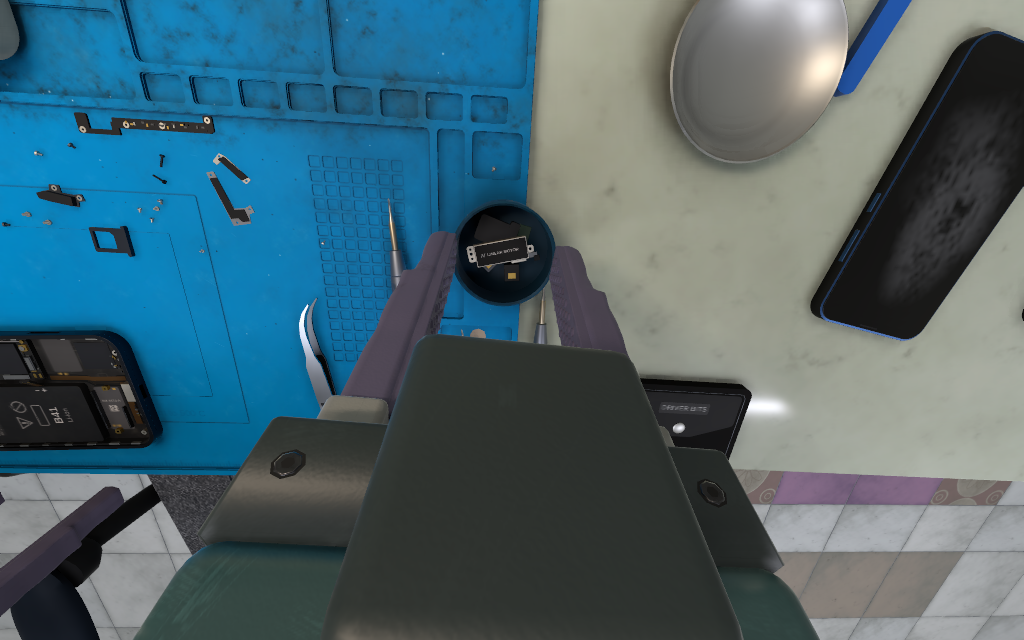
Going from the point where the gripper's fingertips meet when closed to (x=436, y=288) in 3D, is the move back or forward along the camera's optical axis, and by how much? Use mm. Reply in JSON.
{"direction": "back", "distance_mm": 45}

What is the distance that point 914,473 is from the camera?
27.4 cm

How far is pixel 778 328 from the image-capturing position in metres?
0.227

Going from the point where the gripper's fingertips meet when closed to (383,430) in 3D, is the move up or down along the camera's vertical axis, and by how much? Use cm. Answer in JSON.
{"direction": "down", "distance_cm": 4.8}

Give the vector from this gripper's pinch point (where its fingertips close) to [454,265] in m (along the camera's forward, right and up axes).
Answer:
(-0.002, -0.023, -0.004)

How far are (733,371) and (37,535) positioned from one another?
82.62 inches

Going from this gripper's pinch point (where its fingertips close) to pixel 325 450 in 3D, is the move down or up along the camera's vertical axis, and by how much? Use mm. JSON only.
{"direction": "down", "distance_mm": 50}

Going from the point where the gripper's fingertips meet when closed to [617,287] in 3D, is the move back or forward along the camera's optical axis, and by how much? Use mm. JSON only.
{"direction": "forward", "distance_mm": 47}

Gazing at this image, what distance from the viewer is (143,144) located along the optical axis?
175mm

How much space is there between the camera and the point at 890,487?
51.32 inches

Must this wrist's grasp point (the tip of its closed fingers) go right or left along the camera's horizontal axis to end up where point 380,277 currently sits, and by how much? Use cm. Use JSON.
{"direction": "left", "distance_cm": 6.9}

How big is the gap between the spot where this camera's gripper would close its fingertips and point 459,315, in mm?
59

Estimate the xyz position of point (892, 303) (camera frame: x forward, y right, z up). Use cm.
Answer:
(21.5, 22.3, 1.0)

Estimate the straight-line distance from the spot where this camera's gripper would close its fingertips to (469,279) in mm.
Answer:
36

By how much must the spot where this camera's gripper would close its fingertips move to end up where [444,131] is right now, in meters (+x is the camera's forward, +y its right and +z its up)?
(0.012, -0.030, 0.063)

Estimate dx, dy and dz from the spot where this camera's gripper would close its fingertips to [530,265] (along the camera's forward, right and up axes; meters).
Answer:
(0.032, 0.013, 0.001)

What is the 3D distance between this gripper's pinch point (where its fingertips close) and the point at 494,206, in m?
0.036

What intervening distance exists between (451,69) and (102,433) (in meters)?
0.295

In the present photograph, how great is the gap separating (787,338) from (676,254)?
96mm

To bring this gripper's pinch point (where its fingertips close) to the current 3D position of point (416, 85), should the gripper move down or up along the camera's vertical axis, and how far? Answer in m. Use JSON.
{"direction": "up", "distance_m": 0.079}
